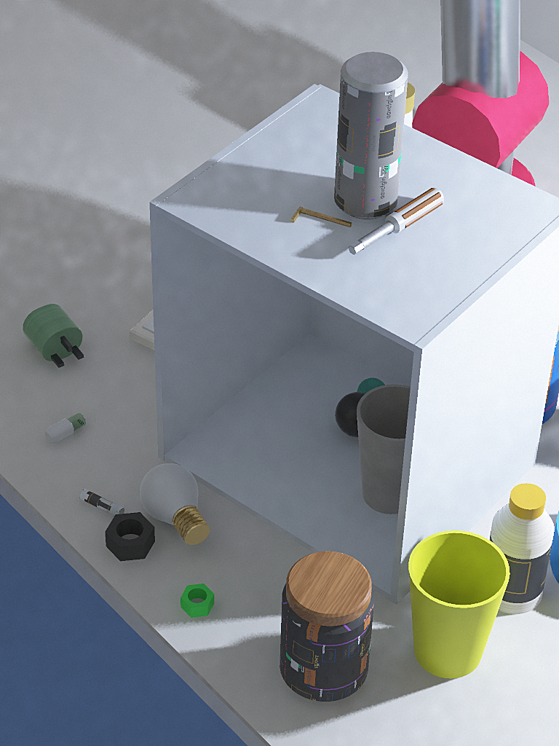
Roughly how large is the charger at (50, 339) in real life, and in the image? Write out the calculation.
True span: about 4.5 cm
Edge pixels: (38, 350), (73, 321)
Span in the image = sqrt((73 - 38)^2 + (350 - 321)^2) = 45 px
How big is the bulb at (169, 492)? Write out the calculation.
True span: about 7.0 cm
Edge pixels: (145, 474), (205, 520)
Span in the image = sqrt((205 - 145)^2 + (520 - 474)^2) = 76 px
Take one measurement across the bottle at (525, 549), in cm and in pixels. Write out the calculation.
True span: about 4.9 cm
Edge pixels: (494, 544), (550, 553)
Span in the image = sqrt((550 - 494)^2 + (553 - 544)^2) = 57 px
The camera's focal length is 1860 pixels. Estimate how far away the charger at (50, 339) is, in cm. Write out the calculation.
Depth = focal length * true span / span in the image = 1860 * 4.5 / 45 = 186.0 cm
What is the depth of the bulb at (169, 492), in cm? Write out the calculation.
Depth = focal length * true span / span in the image = 1860 * 7.0 / 76 = 171.3 cm
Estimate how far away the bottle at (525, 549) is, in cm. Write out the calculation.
Depth = focal length * true span / span in the image = 1860 * 4.9 / 57 = 159.9 cm
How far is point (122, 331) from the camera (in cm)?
188.4
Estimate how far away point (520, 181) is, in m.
1.58
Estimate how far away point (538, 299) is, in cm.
157.2
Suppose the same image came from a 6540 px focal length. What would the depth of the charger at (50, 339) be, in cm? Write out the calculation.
Depth = focal length * true span / span in the image = 6540 * 4.5 / 45 = 654.0 cm
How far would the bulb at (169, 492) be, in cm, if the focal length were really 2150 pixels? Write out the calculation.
Depth = focal length * true span / span in the image = 2150 * 7.0 / 76 = 198.0 cm
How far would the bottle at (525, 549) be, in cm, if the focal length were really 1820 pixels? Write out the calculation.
Depth = focal length * true span / span in the image = 1820 * 4.9 / 57 = 156.5 cm
